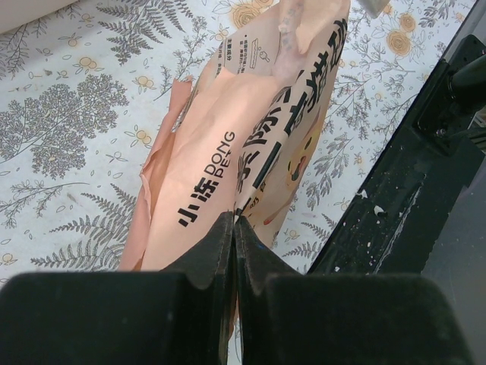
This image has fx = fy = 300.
jaw tips to the orange-tan litter bag at column 235, row 144 forward along the gripper's pointing direction (centimetres) = 5.5
